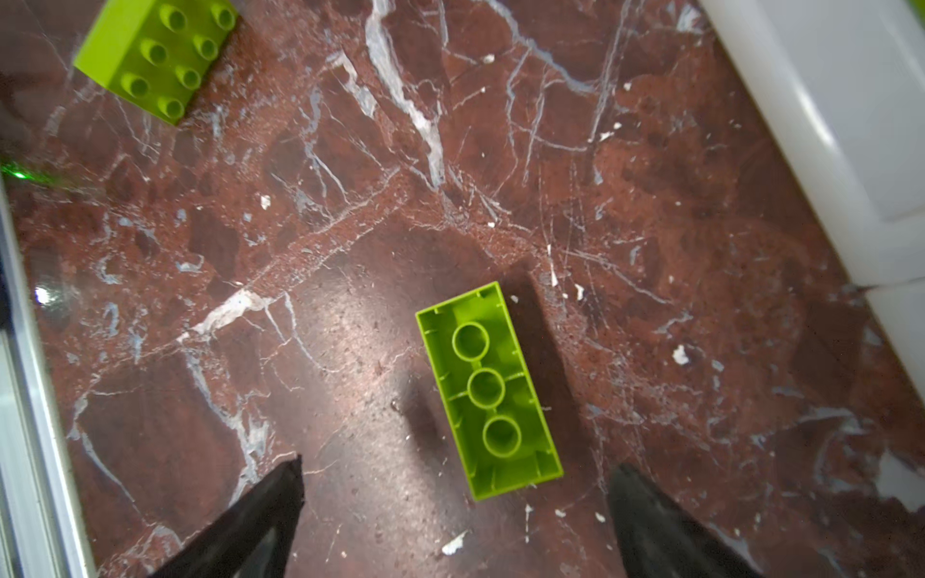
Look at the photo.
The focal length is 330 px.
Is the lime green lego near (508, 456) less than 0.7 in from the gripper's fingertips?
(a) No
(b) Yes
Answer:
a
